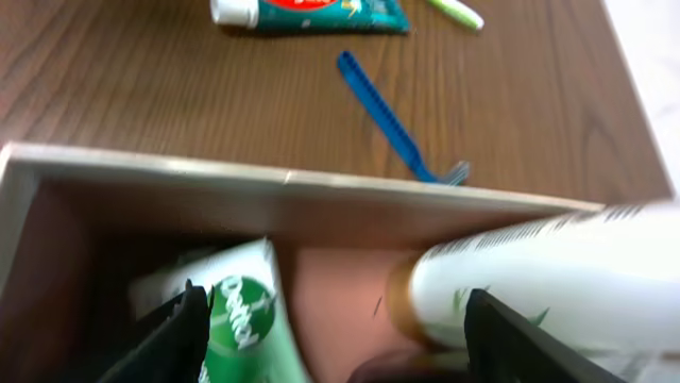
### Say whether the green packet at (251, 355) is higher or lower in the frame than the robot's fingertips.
Lower.

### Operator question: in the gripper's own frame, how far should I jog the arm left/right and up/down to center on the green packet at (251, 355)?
Left: 3.1 cm, down: 3.5 cm.

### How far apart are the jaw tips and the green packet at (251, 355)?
4.9 cm.

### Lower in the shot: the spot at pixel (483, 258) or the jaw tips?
The jaw tips.

